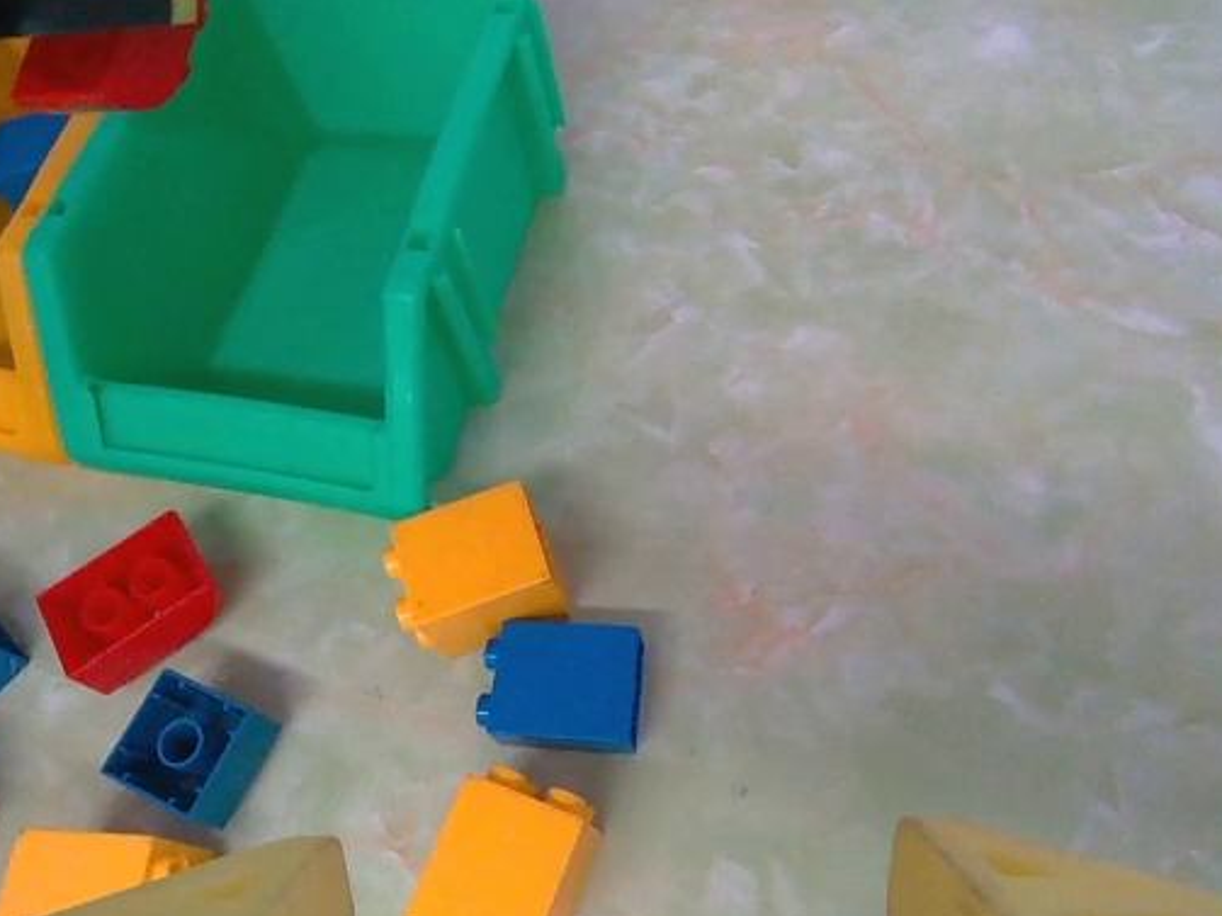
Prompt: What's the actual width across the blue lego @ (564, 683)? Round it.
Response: 4 cm

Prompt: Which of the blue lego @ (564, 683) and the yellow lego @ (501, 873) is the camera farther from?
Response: the blue lego

